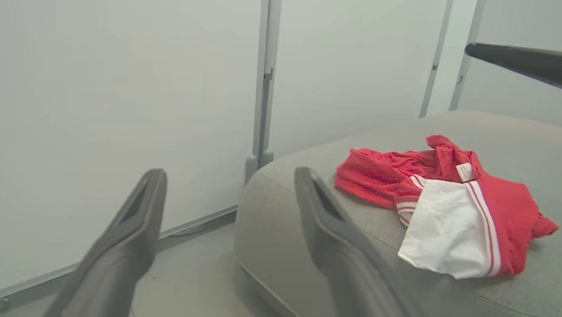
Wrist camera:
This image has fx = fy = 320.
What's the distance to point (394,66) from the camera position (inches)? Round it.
56
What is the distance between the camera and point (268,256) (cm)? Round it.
63
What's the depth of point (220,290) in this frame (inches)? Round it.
30
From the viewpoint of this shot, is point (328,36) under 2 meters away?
yes
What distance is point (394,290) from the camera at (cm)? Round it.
7
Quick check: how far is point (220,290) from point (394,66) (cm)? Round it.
114
